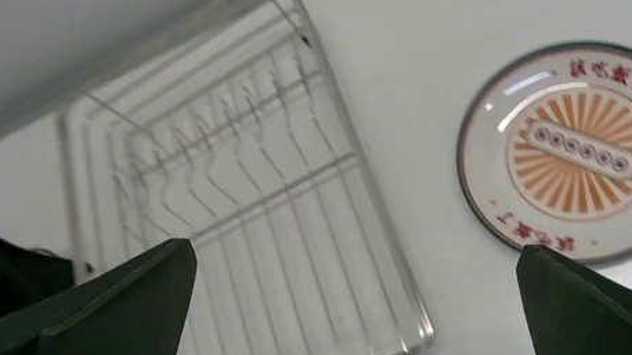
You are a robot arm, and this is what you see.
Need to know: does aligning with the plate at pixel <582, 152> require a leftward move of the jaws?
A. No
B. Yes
A
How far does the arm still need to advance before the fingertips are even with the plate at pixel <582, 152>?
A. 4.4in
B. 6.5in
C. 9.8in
C
